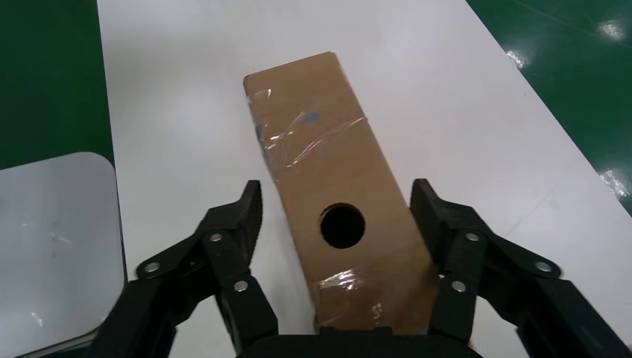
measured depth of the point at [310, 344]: 7 centimetres
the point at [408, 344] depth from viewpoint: 7 centimetres
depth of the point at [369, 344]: 7 centimetres
